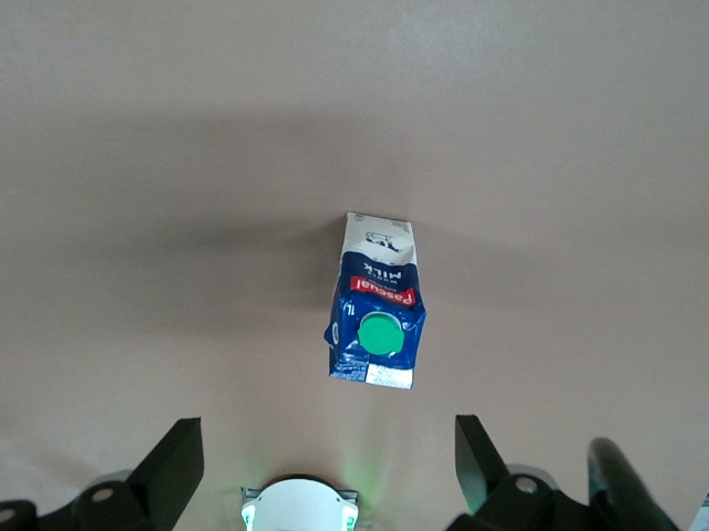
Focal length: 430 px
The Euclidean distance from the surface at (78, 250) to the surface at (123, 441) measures 12.4 inches.
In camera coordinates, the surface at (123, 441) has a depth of 25.3 inches.
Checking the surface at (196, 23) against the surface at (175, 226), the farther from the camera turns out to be the surface at (175, 226).
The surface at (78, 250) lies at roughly 20.1 inches from the camera.
